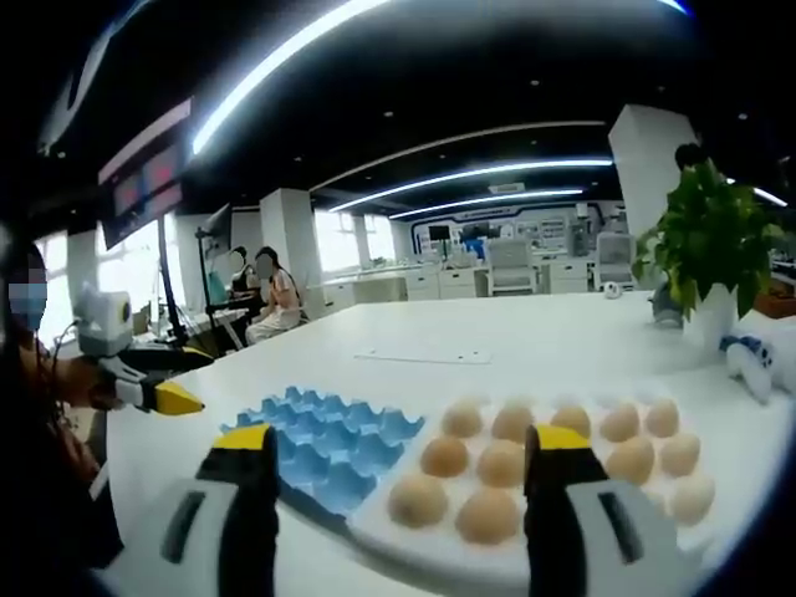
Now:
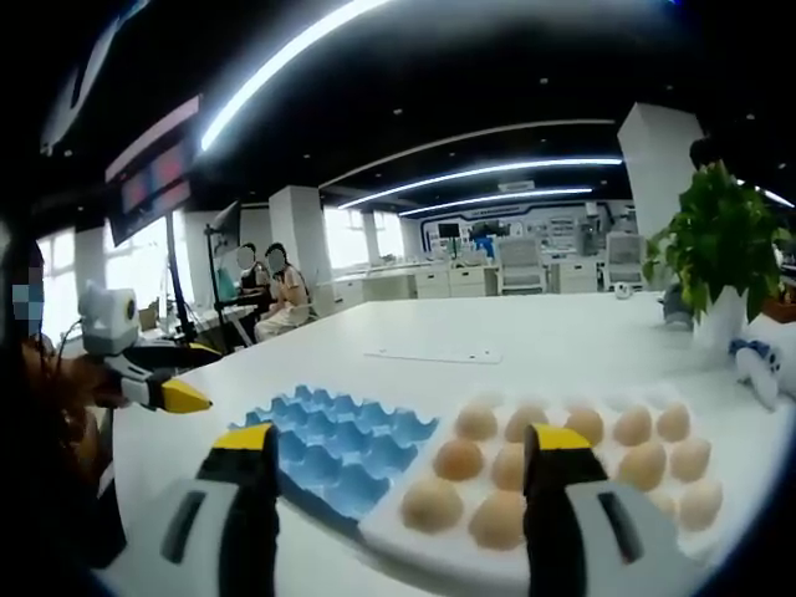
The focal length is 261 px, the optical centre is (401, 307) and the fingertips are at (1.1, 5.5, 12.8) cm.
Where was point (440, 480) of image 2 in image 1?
[427, 477]
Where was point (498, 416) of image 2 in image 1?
[484, 414]
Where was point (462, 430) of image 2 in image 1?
[448, 428]
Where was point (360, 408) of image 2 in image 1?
[348, 408]
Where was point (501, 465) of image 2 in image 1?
[488, 462]
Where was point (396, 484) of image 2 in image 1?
[382, 481]
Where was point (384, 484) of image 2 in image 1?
[371, 481]
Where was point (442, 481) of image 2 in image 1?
[428, 478]
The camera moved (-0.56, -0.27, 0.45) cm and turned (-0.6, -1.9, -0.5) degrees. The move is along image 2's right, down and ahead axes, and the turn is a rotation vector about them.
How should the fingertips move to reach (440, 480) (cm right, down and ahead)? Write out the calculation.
In image 1: (427, 477)
Lens distortion: too large to triangulate
Depth: about 16.5 cm
Right of the camera: about 3.0 cm
Down from the camera: about 13.1 cm
From the fingertips = (right, down, depth) - fingertips = (3.0, 13.1, 16.5) - (1.1, 5.5, 12.8) = (1.9, 7.6, 3.7) cm
Would closing now pinch that exact spot? no
